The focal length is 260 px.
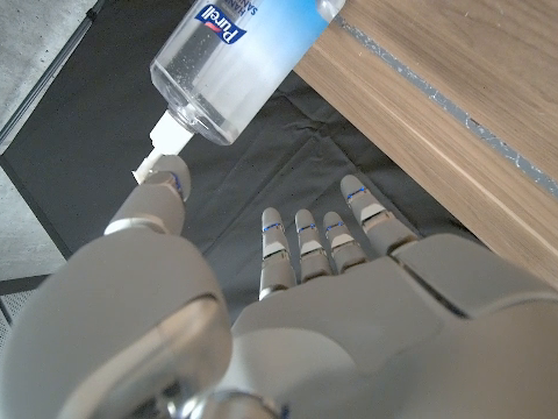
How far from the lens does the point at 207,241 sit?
68.8 cm

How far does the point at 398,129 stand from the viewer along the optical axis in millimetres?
409

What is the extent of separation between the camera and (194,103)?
0.232 meters

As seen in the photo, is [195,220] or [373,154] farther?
[195,220]

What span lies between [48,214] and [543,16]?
1.147 meters

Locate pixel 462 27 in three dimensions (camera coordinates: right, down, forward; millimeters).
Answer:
(136, -124, 191)

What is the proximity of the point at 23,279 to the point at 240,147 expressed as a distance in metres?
1.453

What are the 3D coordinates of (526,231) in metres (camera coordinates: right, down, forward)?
(0.330, 0.027, 0.335)

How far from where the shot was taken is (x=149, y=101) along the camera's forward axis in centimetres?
74.7

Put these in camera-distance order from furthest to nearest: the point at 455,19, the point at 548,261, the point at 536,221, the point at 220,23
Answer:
the point at 548,261 > the point at 536,221 > the point at 220,23 > the point at 455,19

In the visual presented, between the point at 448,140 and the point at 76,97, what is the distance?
1.021m

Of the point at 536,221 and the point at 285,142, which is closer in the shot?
the point at 536,221

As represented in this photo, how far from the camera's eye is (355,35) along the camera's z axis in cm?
30.9

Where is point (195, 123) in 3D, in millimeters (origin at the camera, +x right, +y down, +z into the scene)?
(-75, -71, 238)

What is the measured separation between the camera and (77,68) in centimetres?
84.8

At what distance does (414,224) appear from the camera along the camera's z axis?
0.545 meters

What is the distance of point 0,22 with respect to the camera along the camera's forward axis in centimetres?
77.1

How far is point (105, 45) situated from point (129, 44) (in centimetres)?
9.8

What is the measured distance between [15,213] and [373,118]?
1462mm

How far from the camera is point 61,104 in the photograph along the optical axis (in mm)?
858

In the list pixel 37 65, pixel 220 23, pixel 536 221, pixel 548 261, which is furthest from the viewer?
pixel 37 65

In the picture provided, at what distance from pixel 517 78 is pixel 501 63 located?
0.015 meters

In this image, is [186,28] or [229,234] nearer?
[186,28]
